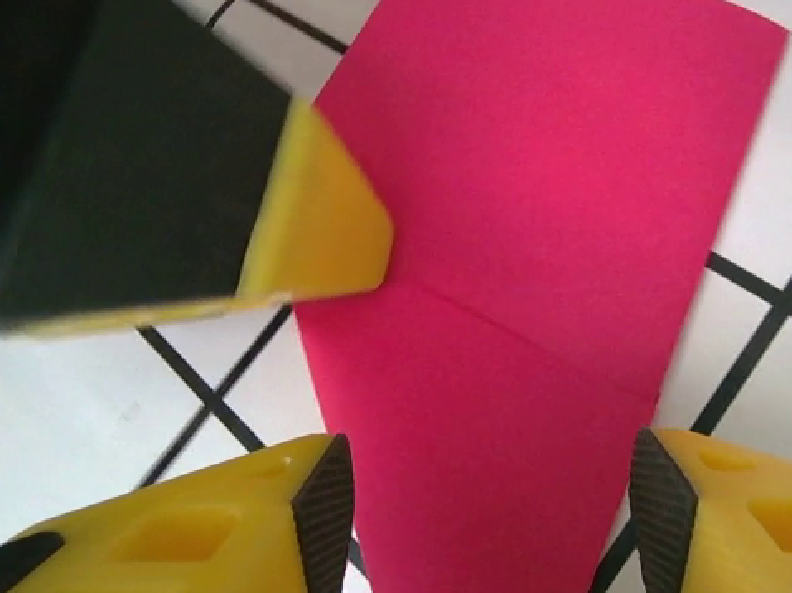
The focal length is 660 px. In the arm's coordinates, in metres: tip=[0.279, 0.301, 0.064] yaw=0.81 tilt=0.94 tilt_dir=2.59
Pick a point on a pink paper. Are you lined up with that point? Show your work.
Pink paper: pixel (547, 110)
Spot straight below the gripper: (558, 490)
Gap right in the picture ≈ 0.004 m
Gap up in the picture ≈ 0.093 m
Picture right, in the arm's axes = (cos(yaw), sin(yaw)) = (cos(0.81), sin(0.81)) = (0.689, 0.724)
Picture up, in the arm's axes = (-sin(yaw), cos(yaw)) = (-0.724, 0.689)
Move = gap right · picture right + gap up · picture up = 0.004 · (0.689, 0.724) + 0.093 · (-0.724, 0.689) = (-0.065, 0.067) m
New position = tip + move = (0.279, 0.301) + (-0.065, 0.067) = (0.214, 0.368) m
Distance to move = √((-0.065)² + 0.067²) = 0.093 m
Lined up (within 0.02 m)? 0.093 ≥ 0.02, so no
